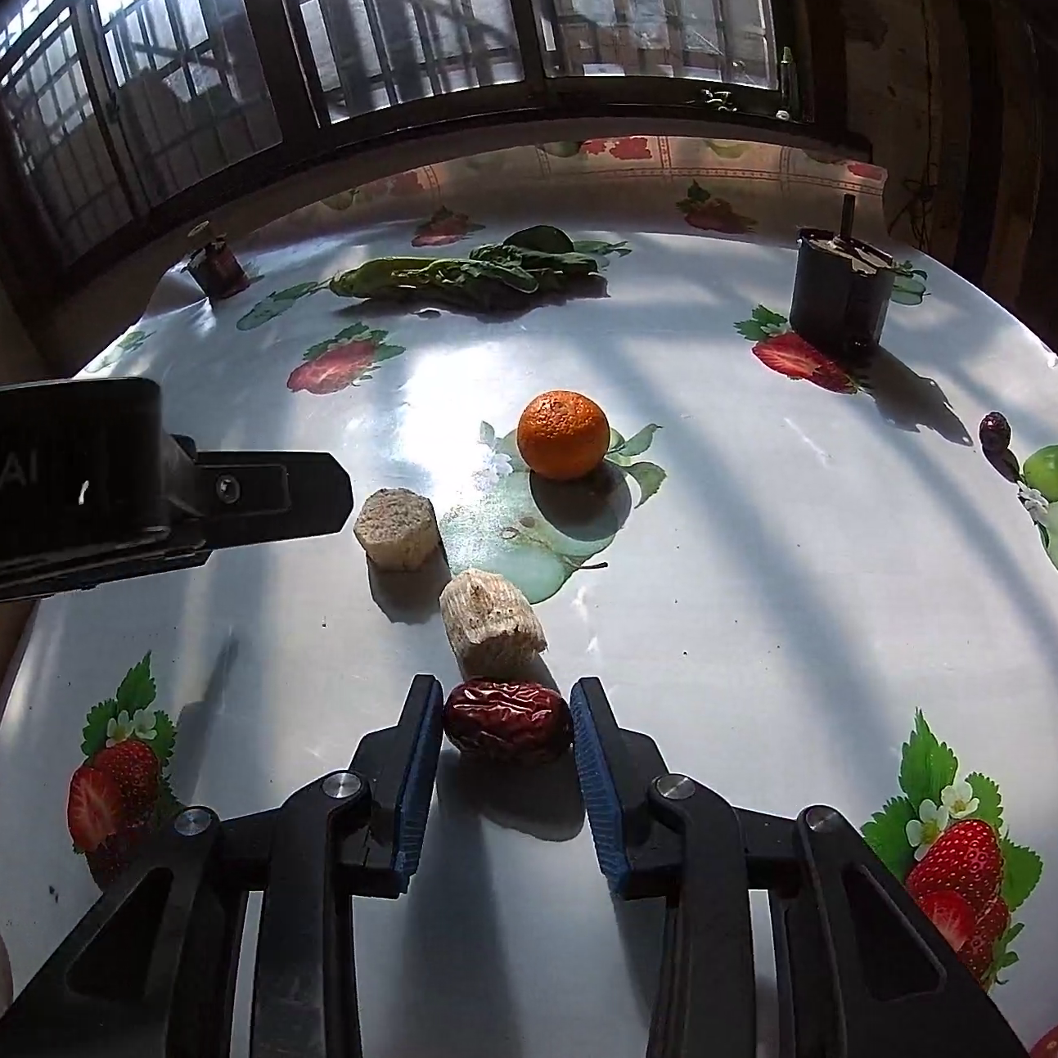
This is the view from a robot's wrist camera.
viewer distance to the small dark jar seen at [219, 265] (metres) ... 0.451
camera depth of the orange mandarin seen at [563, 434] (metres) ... 0.163
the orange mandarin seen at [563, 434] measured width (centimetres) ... 3.3
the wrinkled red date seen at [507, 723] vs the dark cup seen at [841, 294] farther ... dark cup
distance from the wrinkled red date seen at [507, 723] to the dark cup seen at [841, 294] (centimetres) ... 25.6
